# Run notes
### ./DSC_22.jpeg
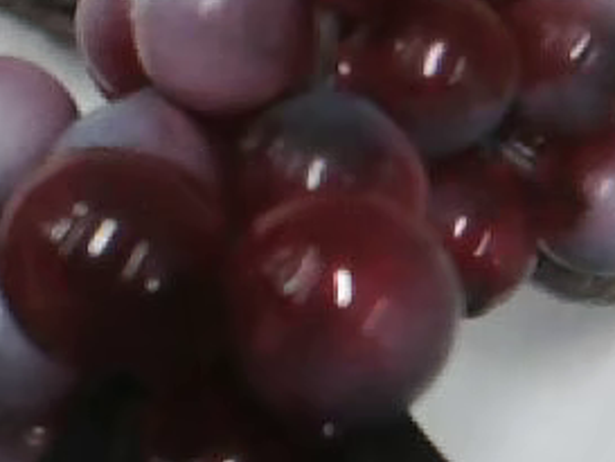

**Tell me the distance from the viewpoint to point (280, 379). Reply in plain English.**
About 99 millimeters from the camera.

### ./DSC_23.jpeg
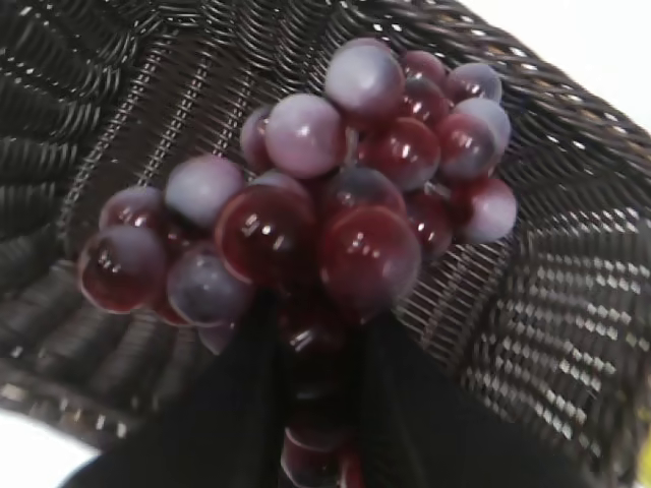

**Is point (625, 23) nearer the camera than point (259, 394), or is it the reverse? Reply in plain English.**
Pretty sure it's point (259, 394).

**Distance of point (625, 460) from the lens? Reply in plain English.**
Depth: 183 millimeters.

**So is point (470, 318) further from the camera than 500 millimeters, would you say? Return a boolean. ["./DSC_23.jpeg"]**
false

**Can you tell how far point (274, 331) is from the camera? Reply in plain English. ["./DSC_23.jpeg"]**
Looks like 96 millimeters.

